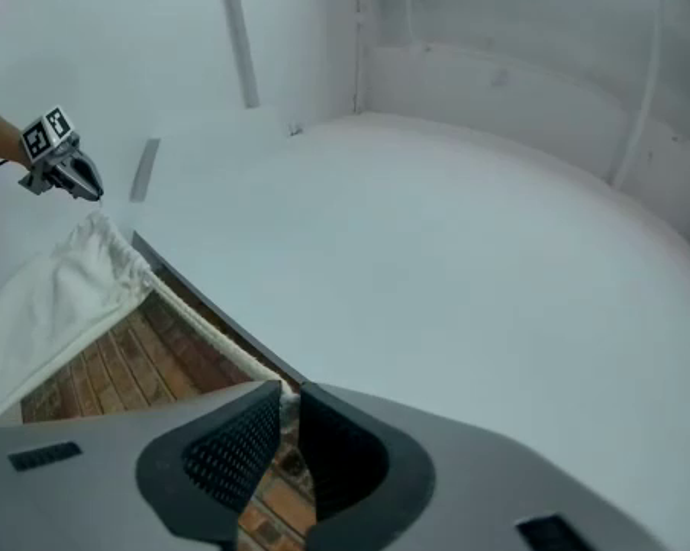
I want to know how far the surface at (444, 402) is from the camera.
In this image, the depth of the surface at (444, 402) is roughly 0.282 meters.

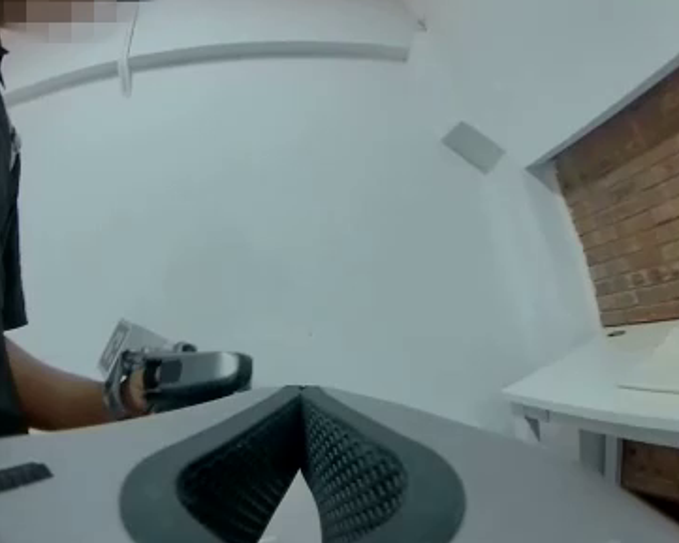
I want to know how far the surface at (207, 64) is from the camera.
In this image, the depth of the surface at (207, 64) is roughly 0.870 meters.

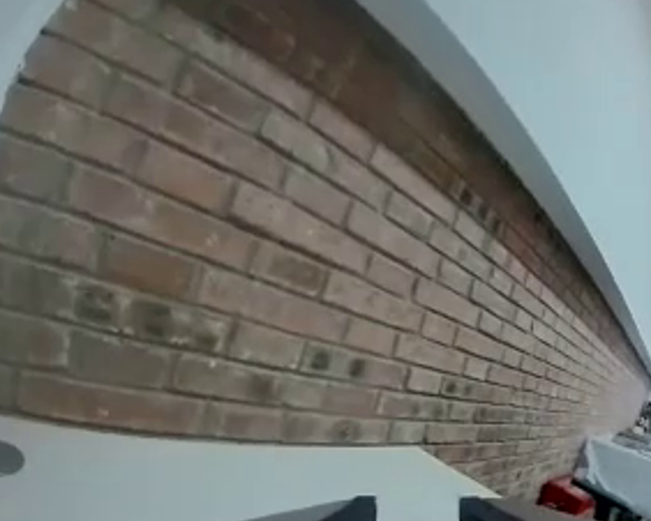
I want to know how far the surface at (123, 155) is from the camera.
In this image, the depth of the surface at (123, 155) is roughly 0.410 meters.

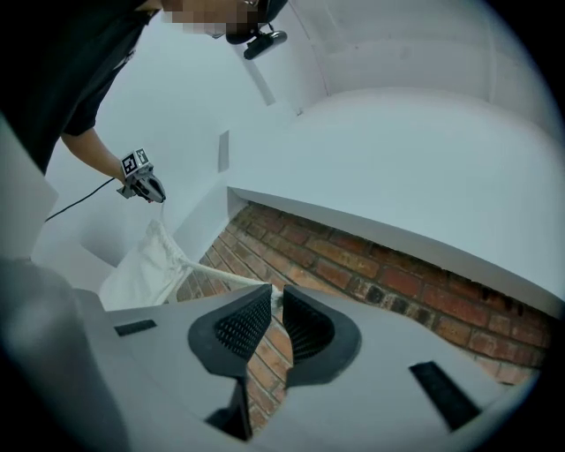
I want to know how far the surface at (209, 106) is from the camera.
In this image, the depth of the surface at (209, 106) is roughly 0.582 meters.

